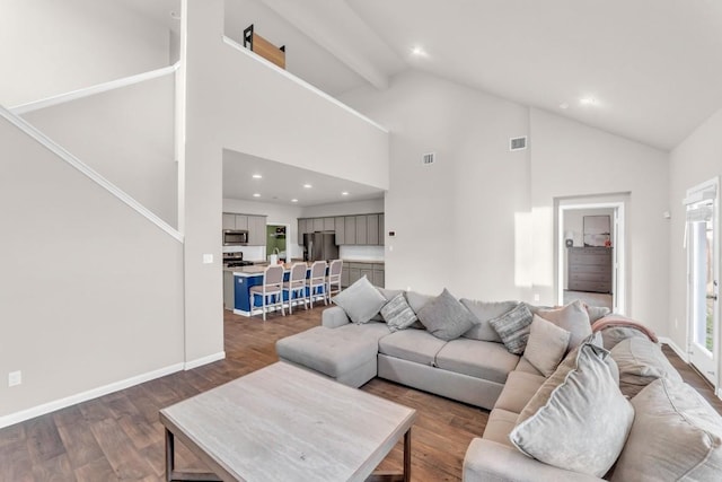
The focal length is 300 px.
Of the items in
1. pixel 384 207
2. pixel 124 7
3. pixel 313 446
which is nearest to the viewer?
pixel 313 446

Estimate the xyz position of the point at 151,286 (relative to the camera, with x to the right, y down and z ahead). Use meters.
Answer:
(-2.23, 0.48, 3.20)

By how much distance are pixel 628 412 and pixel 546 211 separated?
450 cm

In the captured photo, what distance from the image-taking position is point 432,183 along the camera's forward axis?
21.4 ft

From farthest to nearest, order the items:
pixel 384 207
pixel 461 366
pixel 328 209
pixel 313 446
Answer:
pixel 328 209 > pixel 384 207 > pixel 461 366 > pixel 313 446

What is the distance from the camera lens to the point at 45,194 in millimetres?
2559

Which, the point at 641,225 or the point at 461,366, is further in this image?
the point at 641,225

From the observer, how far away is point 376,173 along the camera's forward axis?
6.62 metres

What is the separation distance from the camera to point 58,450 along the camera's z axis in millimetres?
2125

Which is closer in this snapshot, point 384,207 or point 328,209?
point 384,207

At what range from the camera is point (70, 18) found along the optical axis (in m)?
4.74

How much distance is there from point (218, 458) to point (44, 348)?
7.67ft

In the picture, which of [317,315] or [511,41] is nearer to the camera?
[511,41]

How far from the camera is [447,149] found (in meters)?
6.31

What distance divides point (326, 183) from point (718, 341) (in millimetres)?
5675

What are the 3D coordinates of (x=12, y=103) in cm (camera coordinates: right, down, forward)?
(-495, -196, 428)

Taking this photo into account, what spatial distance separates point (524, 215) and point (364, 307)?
359 cm

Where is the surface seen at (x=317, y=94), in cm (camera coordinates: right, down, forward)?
(-74, -248, 509)

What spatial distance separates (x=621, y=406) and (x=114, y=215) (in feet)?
13.0

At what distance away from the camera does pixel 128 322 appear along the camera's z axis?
3025 mm

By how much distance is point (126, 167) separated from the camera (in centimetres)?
401

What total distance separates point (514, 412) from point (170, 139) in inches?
202

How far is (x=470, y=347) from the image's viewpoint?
288 cm
